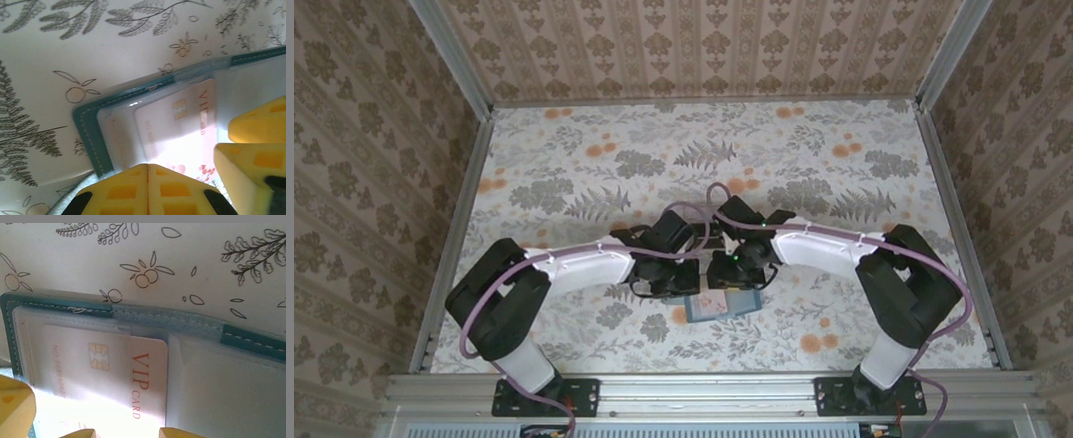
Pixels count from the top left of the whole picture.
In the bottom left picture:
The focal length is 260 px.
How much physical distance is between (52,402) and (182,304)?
0.077 m

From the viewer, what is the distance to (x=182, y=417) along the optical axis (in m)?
0.100

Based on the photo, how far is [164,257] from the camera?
0.089 metres

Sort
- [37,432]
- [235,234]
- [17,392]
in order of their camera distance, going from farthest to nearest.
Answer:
[37,432]
[17,392]
[235,234]

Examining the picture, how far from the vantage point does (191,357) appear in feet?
0.302

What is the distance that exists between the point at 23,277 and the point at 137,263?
0.054 m

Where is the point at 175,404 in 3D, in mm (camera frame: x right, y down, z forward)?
(12, 28, 99)

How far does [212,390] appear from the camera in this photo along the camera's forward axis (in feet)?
0.304

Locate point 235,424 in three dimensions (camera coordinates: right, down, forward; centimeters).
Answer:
(3.3, 3.4, 9.4)

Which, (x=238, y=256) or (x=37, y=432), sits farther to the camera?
(x=37, y=432)

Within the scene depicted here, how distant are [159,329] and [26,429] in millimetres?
69

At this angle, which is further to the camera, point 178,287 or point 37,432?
point 37,432

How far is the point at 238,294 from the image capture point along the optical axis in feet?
0.279

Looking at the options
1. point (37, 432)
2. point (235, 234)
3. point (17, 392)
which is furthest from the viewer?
point (37, 432)

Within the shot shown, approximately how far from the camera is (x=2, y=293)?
0.392 feet

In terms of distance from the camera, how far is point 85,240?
96mm

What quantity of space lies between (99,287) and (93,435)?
54 mm

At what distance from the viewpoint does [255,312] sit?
8.5 cm

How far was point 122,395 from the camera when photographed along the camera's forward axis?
10.3 cm

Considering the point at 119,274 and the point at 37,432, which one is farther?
the point at 37,432

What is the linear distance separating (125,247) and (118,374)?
4.7cm

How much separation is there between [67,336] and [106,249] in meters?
0.038

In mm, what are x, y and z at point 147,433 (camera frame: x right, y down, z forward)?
(2, 43, 105)
